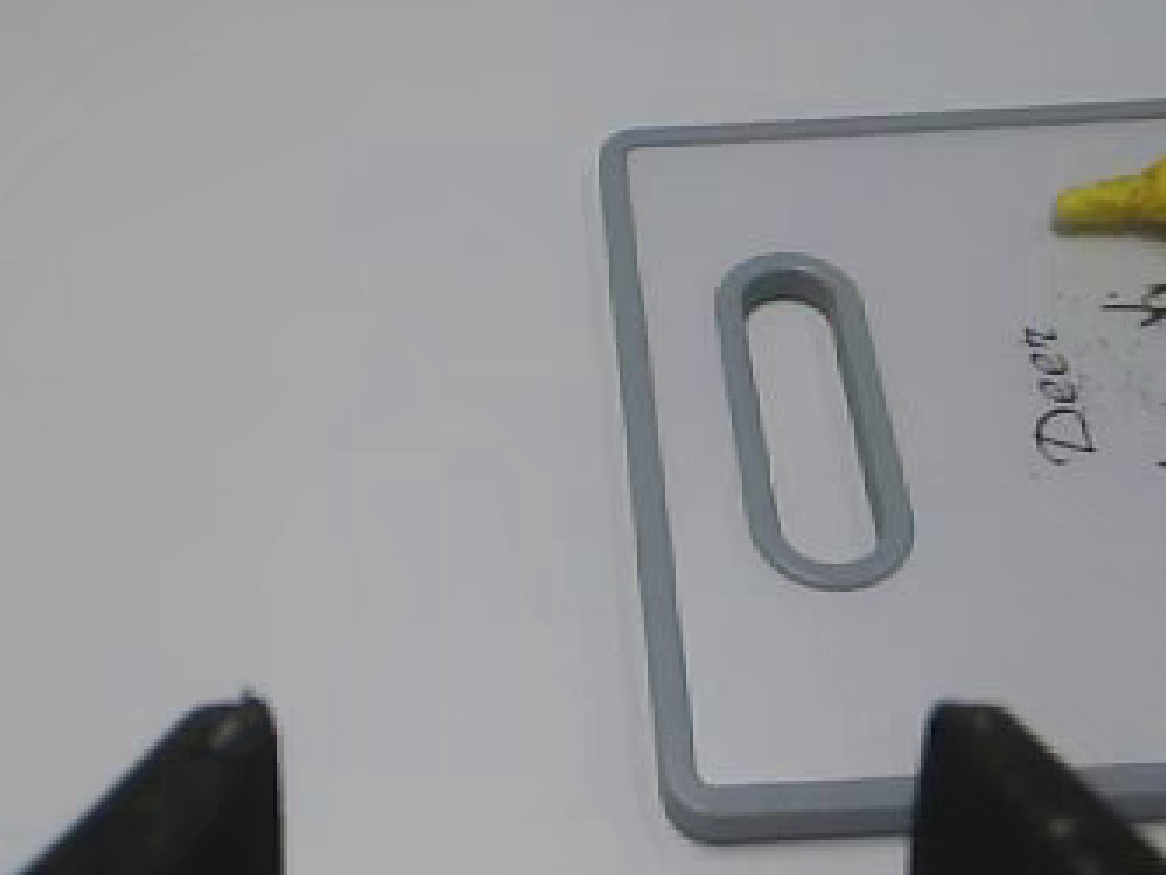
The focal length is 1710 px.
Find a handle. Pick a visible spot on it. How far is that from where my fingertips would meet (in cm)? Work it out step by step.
Where the fingertips would meet: pixel (593, 841), depth ≈ 12.0 cm
Handle: pixel (775, 278), depth ≈ 47.2 cm
Forward = object depth − fingertip depth = 47.2 − 12.0 = 35.2 cm
Right of the fingertips ≈ 5.7 cm
Down from the fingertips ≈ -6.0 cm
Total distance = √(forward² + right² + down²) = √(35.2² + 5.7² + (-6.0)²) = 36.2 cm
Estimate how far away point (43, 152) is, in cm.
53.0
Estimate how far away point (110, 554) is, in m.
0.425
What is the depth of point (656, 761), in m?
0.381
